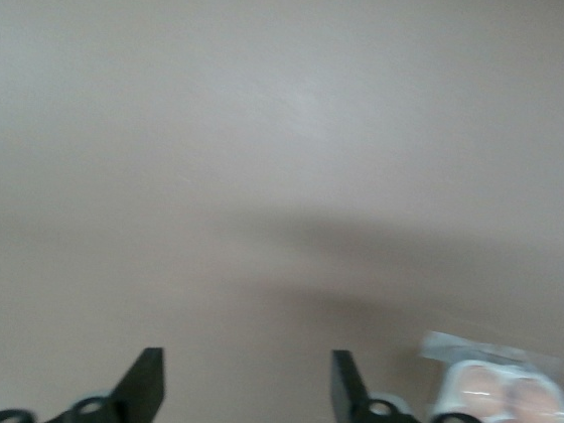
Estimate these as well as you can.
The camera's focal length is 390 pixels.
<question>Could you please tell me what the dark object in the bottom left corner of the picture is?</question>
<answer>It is one of the black fingers of the gripper.</answer>
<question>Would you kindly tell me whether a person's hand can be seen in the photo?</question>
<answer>No, there isn't one.</answer>
<question>Please compare the spot at pixel (404, 139) and the spot at pixel (37, 242) and say which is nearer to the camera.</question>
<answer>The spot at pixel (404, 139)</answer>
<question>distance from the spot at pixel (404, 139) to the point seen at (501, 400)?</question>
<answer>Around 27.4 cm</answer>
<question>What distance separates the point seen at (501, 400) from the camera?</question>
<answer>Around 38.4 cm</answer>
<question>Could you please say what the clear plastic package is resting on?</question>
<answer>The clear plastic package is on a plain, pale greyish surface.</answer>
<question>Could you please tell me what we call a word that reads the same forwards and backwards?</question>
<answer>A word that reads the same in both directions is called a palindrome.</answer>
<question>i need the depth for the spot at pixel (377, 186)</question>
<answer>Around 39.8 cm</answer>
